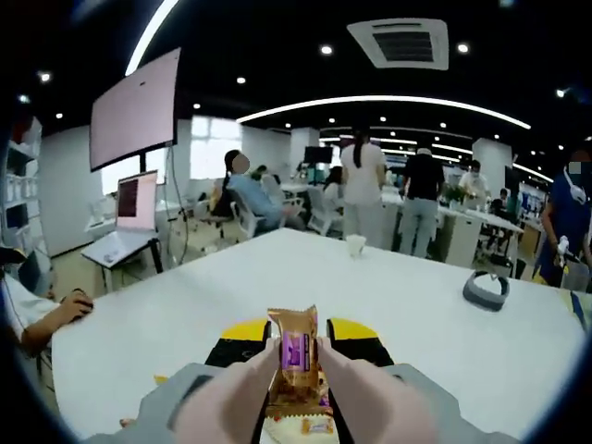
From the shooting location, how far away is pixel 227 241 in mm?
2611

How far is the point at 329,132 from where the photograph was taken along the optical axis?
18.416ft

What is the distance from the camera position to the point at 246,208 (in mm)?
1790

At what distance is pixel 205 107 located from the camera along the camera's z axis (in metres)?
3.985

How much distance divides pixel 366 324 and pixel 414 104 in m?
4.736

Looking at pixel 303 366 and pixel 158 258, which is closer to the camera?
pixel 303 366

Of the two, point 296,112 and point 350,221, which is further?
point 296,112

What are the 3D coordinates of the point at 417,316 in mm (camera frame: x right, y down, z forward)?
(293, 218, 386)

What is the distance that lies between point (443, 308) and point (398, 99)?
362.4 centimetres

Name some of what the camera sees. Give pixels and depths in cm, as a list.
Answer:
- white cup (355, 245): 70.5 cm
- white table (398, 305): 43.9 cm

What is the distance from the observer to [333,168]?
2290 millimetres

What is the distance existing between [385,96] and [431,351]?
3.754 metres

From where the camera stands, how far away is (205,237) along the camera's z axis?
298.7cm

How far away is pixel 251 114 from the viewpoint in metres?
4.520

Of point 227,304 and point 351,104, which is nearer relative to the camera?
point 227,304

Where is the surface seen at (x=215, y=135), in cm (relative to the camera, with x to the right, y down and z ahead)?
(-225.1, -250.4, 445.5)

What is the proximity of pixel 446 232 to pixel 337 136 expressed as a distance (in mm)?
4671

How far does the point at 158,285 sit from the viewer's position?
1.563 ft
